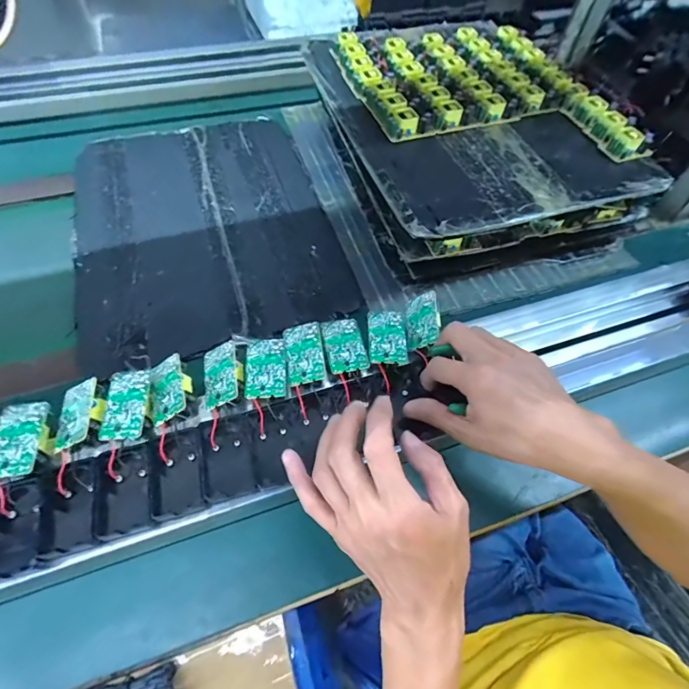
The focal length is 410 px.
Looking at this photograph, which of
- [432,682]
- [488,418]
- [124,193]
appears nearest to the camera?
[432,682]

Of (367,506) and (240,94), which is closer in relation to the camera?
(367,506)

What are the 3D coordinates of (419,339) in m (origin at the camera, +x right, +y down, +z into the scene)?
(0.077, -0.005, 0.414)

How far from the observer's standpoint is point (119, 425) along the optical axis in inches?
14.01

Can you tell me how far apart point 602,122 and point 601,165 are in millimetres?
59

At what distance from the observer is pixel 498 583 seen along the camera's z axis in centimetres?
47.6

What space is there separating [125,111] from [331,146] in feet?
1.442

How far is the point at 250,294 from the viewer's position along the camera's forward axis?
0.534 m

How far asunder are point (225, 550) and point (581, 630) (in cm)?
36.7

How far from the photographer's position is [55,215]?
2.030 feet

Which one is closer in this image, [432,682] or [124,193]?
[432,682]

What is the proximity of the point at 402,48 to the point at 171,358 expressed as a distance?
0.575 m

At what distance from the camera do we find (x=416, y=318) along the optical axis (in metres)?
0.426

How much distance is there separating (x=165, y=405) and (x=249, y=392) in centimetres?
7.6

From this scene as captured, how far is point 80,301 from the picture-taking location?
52.2 centimetres

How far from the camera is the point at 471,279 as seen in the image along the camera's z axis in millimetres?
564

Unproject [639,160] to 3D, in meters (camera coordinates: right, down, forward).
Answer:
(0.384, -0.239, 0.530)

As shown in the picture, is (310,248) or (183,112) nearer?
(310,248)

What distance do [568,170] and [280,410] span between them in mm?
467

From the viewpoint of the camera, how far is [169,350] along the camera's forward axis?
0.486m

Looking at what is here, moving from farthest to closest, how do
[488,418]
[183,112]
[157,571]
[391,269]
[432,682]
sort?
1. [183,112]
2. [391,269]
3. [157,571]
4. [488,418]
5. [432,682]

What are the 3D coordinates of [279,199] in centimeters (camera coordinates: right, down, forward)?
(-10.2, -22.8, 63.8)

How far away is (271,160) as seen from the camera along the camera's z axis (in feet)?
2.259
